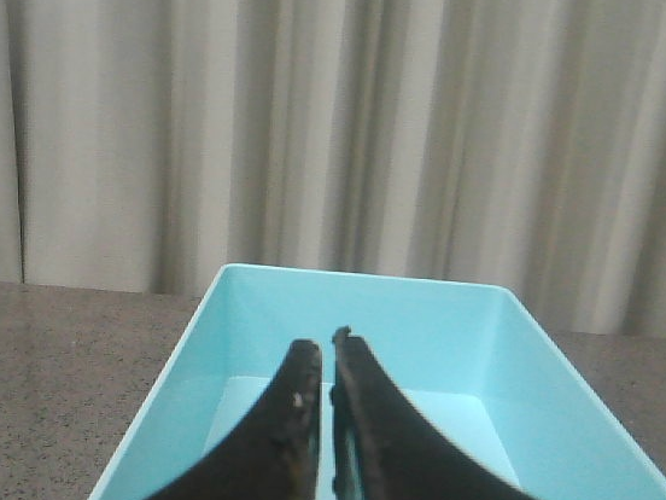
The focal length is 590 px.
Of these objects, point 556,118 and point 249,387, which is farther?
point 556,118

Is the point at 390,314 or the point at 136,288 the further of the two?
the point at 136,288

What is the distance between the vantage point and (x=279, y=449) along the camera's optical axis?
73 millimetres

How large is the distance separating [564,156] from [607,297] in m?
0.17

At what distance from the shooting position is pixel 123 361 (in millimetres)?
539

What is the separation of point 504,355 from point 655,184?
1.099ft

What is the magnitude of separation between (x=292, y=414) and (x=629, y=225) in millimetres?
685

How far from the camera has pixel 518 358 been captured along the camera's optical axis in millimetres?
443

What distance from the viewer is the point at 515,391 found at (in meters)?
0.44

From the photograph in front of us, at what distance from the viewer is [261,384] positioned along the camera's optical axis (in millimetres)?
505

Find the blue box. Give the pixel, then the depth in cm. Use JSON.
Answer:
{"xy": [241, 337], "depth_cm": 50.3}

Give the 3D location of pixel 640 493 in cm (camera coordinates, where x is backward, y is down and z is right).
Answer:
(-28.1, 11.2, 14.2)

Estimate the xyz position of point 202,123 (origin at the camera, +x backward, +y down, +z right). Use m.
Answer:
(-0.651, -0.139, -0.144)

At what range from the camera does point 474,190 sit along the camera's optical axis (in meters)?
0.70

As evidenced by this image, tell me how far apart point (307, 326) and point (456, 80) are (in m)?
0.33

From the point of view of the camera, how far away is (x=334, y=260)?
0.70m

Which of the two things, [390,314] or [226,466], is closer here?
[226,466]

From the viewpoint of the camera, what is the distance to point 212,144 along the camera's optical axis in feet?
2.13
